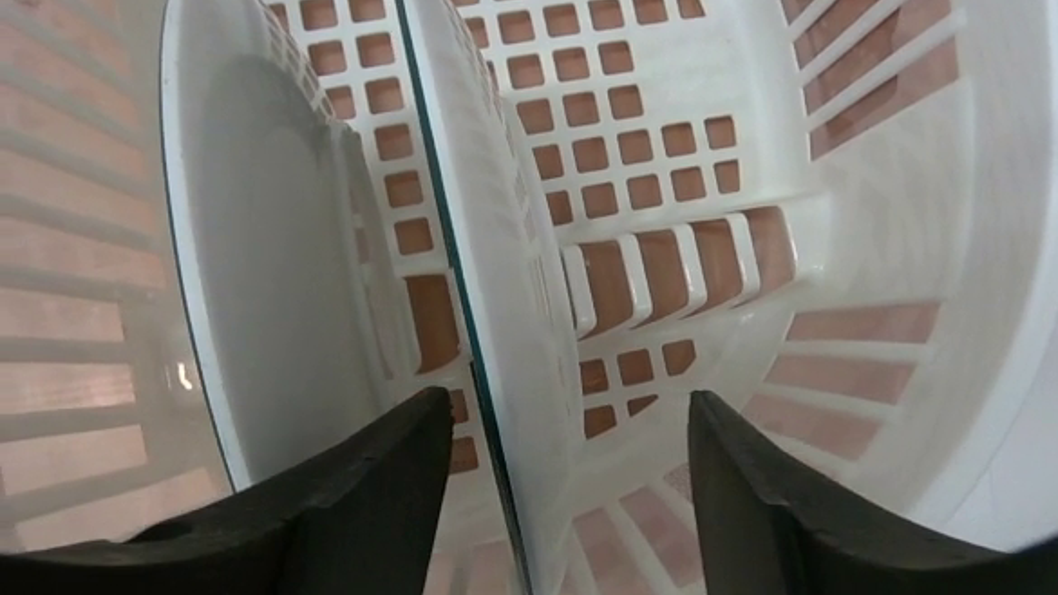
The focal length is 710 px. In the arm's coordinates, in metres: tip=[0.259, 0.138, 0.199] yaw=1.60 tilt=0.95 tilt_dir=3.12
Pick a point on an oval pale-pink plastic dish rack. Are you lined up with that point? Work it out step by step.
Oval pale-pink plastic dish rack: at (805, 109)
Going straight down, the gripper lands at: (566, 408)
Gap right in the image ≈ 0.112 m
Gap up in the image ≈ 0.126 m
Image right, in the arm's axes = (cos(yaw), sin(yaw)) = (cos(1.60), sin(1.60)) = (-0.029, 1.000)
Image up, in the arm's axes = (-sin(yaw), cos(yaw)) = (-1.000, -0.029)
Move = gap right × image right + gap up × image up = 0.112 × (-0.029, 1.000) + 0.126 × (-1.000, -0.029) = (-0.129, 0.108) m
Goal = tip + move = (0.259, 0.138) + (-0.129, 0.108) = (0.130, 0.246) m
Distance to move = √((-0.129)² + 0.108²) = 0.168 m
Lined up (within 0.02 m)? 0.168 ≥ 0.02, so no
